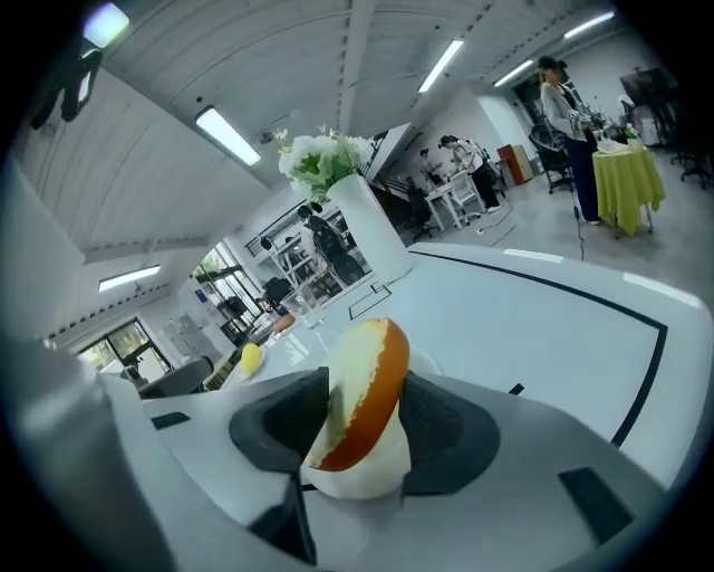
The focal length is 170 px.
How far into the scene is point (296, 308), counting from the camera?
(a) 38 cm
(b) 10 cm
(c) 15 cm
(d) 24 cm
a
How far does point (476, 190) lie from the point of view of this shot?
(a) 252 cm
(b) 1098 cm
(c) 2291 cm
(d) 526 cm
a
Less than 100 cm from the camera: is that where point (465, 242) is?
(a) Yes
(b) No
b
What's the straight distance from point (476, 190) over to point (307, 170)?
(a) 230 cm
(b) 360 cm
b
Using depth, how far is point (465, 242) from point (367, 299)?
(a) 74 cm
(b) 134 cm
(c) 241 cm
c
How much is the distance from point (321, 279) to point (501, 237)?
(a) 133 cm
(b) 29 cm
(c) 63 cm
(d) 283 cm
d
